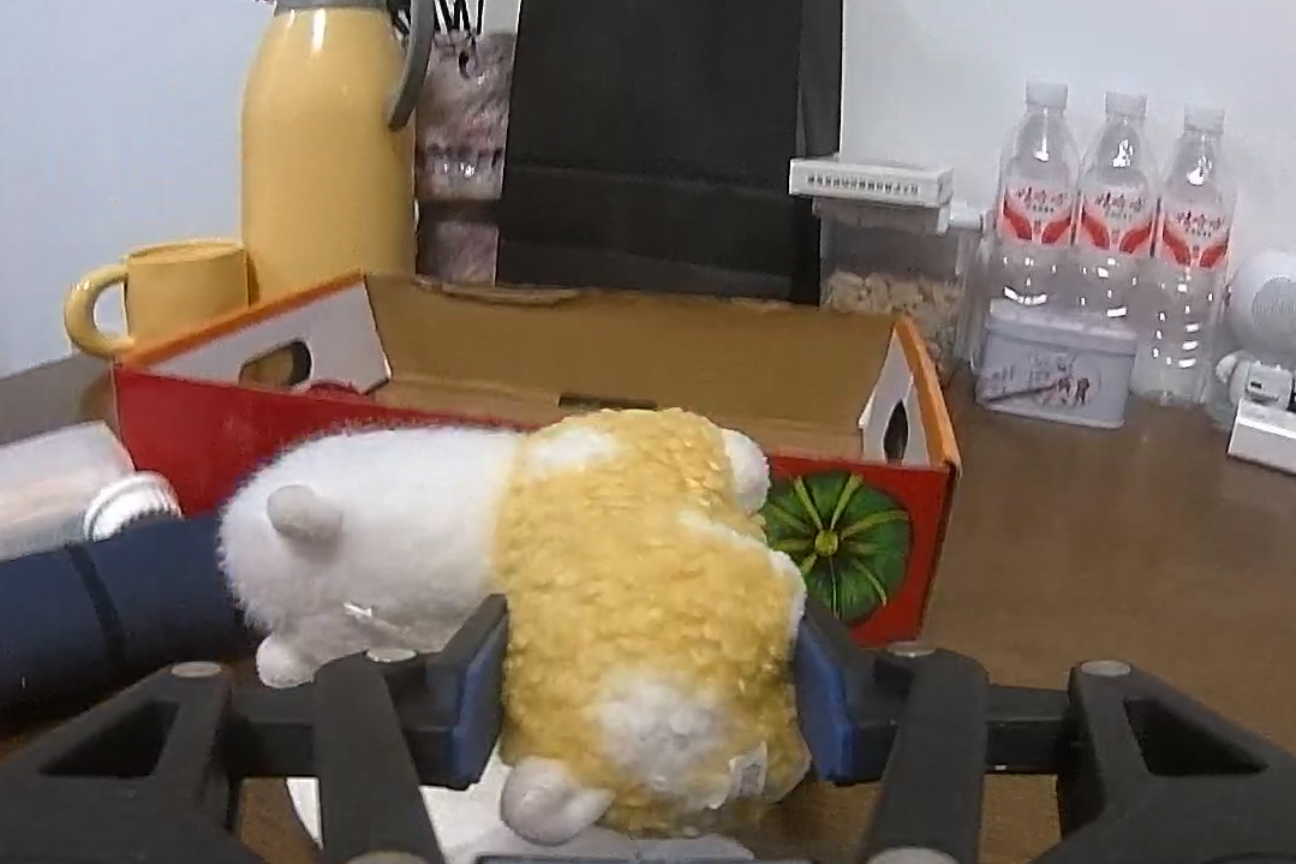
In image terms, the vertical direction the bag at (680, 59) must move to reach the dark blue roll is down.
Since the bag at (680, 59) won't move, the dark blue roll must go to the right in the image to meet it.
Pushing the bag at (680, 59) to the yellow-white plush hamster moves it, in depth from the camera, closer
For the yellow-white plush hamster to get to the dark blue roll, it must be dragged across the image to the left.
